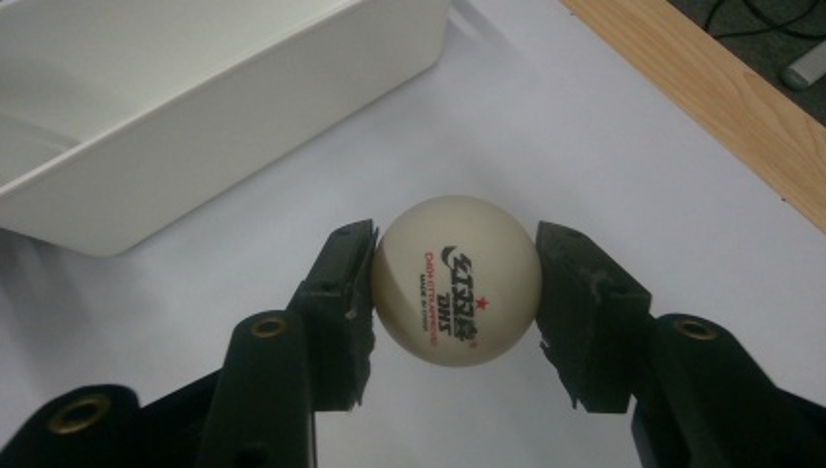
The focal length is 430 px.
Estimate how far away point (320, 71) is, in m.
0.23
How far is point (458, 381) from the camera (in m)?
0.24
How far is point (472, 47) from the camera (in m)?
0.32
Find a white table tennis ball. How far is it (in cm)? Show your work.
Position in the image: (456, 272)
Edges: (373, 280), (540, 280)
Size in the image = 540 - 373 = 167 px
Actual size ~ 3.7 cm
Depth = focal length * actual size / size in the image = 430 * 3.7 / 167 = 9.5 cm
